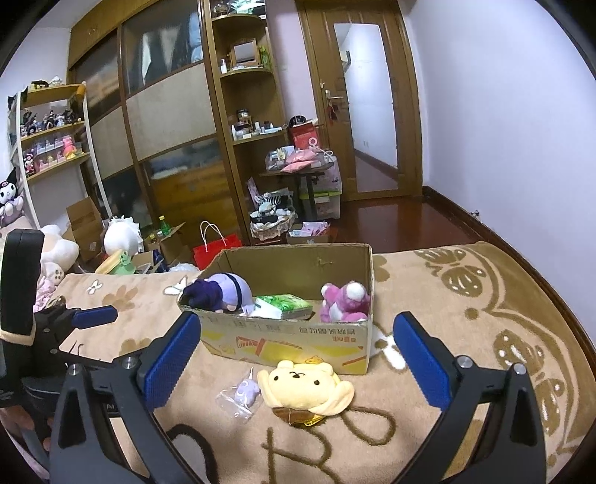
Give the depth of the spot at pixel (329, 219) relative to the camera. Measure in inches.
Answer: 69
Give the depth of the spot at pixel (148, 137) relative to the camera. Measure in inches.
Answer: 45
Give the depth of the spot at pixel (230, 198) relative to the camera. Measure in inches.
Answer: 56
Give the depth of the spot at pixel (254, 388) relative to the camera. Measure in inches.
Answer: 10
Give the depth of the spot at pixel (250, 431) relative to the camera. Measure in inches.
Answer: 8
